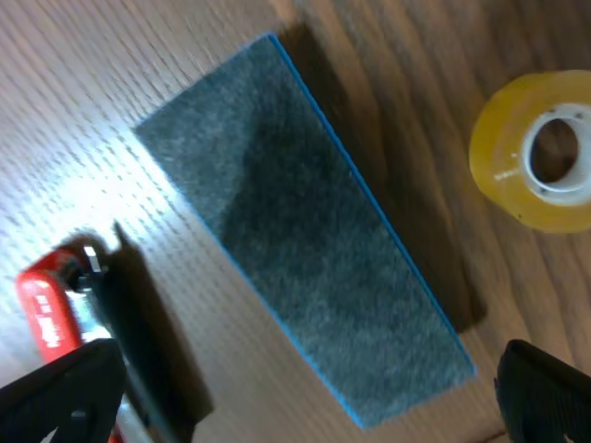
Would you need to slide right to line up with the yellow tape roll at pixel (562, 150)?
A) Yes
B) No
-> A
Lining up with the blue eraser at pixel (304, 231) — what's the left/right and up/down move for the gripper? (in millimetres) A rough figure will do.
-> 0 millimetres right, 9 millimetres up.
Along the approach axis, how far is the yellow tape roll at pixel (562, 150) ahead of the jaws?
A) 78 millimetres
B) 37 millimetres
-> A
How far away along the pointing direction is the blue eraser at pixel (304, 231) from the gripper fingertips?
A) 28 millimetres
B) 48 millimetres
C) 16 millimetres
-> B
As viewed from the wrist camera, by how much is the yellow tape roll at pixel (562, 150) above or below the gripper's line?
A) 29 millimetres down
B) 29 millimetres up
-> B
